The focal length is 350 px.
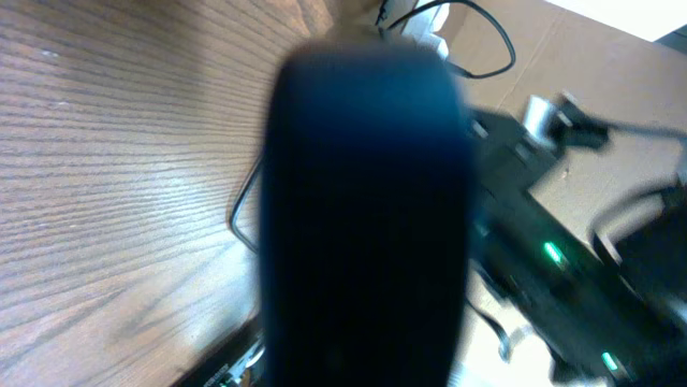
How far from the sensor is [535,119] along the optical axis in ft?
0.797

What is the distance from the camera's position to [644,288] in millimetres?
171

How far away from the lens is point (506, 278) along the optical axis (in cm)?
20.3

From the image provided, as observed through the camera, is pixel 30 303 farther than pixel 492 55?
No

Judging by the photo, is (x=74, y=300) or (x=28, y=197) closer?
(x=28, y=197)

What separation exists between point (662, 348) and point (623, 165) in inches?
28.89

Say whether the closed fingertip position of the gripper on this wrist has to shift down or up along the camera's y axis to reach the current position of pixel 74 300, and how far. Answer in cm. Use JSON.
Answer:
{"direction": "down", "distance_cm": 2.0}

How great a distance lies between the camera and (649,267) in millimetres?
169

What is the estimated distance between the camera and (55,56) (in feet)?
0.356

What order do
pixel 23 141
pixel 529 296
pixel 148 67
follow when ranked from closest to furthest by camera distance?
1. pixel 23 141
2. pixel 148 67
3. pixel 529 296

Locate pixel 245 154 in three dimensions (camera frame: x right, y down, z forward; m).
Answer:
(-0.072, -0.028, 0.248)

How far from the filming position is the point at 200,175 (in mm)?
213

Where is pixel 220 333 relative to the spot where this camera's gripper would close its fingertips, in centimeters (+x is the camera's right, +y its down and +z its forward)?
(-15.5, 14.0, 33.6)

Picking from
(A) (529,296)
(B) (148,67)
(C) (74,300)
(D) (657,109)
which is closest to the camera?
(B) (148,67)

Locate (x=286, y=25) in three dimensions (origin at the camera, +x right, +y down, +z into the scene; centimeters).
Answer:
(-3.6, -10.1, 20.8)

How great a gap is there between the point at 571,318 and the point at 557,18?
796mm

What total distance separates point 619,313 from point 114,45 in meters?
0.261

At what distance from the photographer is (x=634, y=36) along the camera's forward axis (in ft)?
2.344

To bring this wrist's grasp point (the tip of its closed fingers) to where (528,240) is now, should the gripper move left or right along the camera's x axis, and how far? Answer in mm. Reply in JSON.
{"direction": "right", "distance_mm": 104}

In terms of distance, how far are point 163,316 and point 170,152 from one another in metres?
0.159

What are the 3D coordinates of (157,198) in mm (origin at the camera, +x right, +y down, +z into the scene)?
(-103, 2, 189)

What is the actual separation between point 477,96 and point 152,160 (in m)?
0.790

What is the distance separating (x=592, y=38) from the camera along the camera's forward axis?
73.6 cm

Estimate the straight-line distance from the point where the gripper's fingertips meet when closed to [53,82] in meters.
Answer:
0.118

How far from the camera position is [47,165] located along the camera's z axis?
0.125 m

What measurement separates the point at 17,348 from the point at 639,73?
99.8 cm
